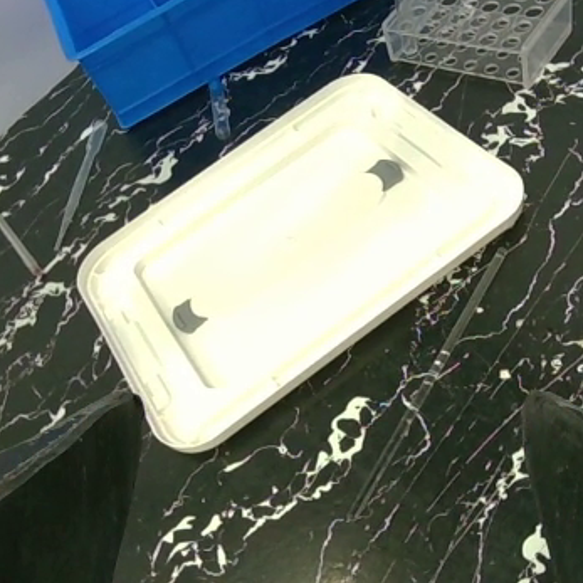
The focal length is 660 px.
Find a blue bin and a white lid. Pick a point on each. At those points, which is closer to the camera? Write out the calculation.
Blue bin: at (175, 0), depth ≈ 56.1 cm
White lid: at (251, 278), depth ≈ 47.9 cm
Depths: 47.9 < 56.1
Closer to the camera: white lid
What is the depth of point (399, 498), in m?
0.367
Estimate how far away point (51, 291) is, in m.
0.538
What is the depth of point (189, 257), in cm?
50.8
